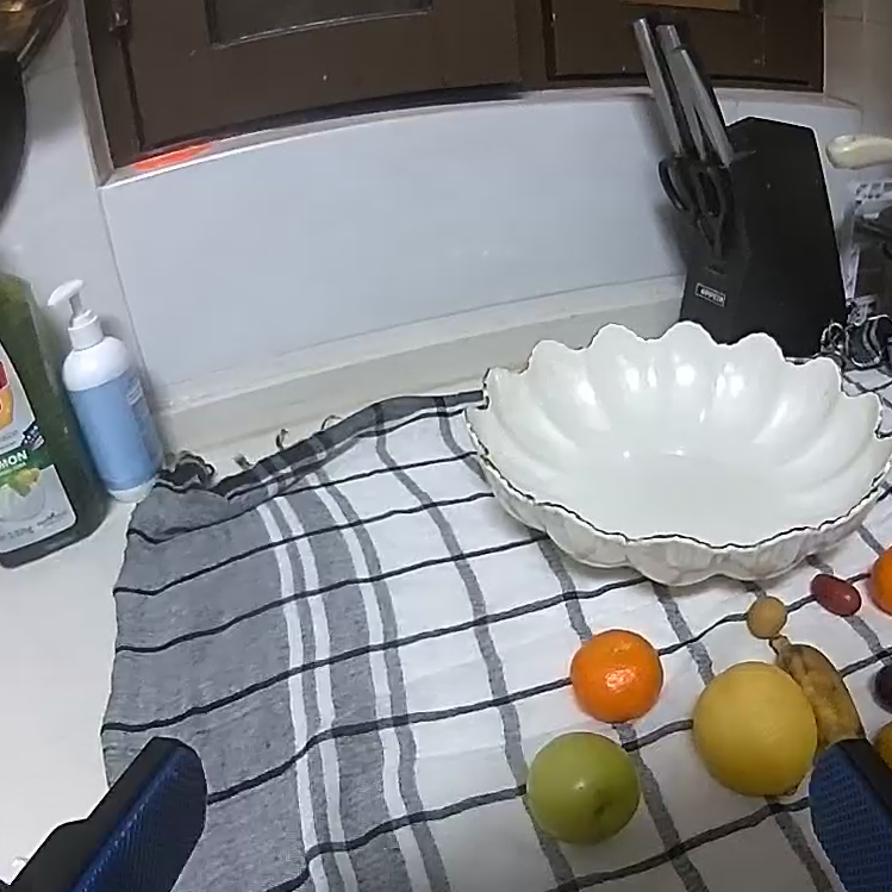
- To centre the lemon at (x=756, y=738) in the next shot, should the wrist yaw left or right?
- Right.
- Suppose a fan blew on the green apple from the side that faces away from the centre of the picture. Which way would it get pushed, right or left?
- Left.
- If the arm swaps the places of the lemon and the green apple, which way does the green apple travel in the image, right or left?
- Right.
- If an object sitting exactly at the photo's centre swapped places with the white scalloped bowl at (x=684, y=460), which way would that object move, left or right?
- Right.
